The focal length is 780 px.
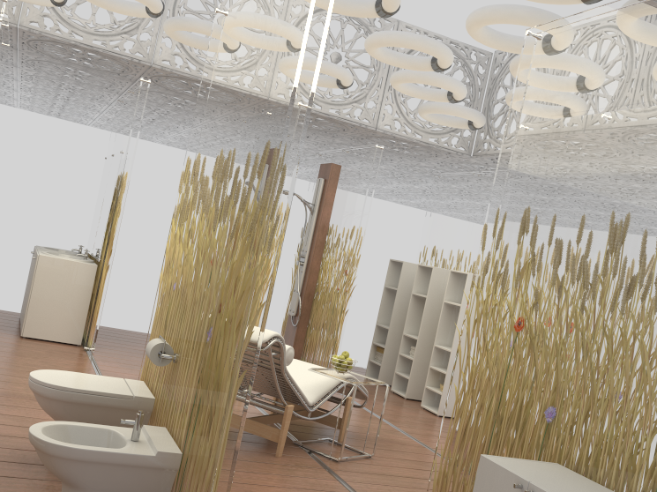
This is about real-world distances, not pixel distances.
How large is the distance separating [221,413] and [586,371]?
139 centimetres

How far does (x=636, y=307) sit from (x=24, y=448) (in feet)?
10.2

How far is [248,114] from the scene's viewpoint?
11.2ft

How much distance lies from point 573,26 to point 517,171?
0.68m

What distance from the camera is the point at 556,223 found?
3318 millimetres

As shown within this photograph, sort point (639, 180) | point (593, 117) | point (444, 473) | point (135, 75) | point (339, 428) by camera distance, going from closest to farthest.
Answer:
point (639, 180), point (593, 117), point (444, 473), point (339, 428), point (135, 75)

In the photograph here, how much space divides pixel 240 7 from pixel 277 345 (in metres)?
2.04

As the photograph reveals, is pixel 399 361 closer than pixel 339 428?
No

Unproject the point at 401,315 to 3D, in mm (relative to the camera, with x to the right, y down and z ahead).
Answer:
(856, 811, 9143)

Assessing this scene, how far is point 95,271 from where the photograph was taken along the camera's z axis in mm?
7444

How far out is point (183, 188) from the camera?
14.4 ft

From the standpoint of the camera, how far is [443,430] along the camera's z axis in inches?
149

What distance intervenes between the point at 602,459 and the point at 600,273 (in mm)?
699

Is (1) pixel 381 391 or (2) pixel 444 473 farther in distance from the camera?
(1) pixel 381 391

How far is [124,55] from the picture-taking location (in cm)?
753

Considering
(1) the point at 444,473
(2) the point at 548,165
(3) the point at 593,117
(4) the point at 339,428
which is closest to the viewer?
(3) the point at 593,117

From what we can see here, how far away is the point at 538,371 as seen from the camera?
3.23 m

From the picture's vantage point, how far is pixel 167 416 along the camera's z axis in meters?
3.67

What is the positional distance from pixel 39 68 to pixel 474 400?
743 centimetres

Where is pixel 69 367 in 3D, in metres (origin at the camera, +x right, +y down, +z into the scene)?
(-2.14, 1.00, 6.40)

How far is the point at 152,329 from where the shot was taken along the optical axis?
14.6 feet

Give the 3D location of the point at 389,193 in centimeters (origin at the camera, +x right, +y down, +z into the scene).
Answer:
(117, -100, 1505)

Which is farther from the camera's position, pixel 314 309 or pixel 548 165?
pixel 314 309
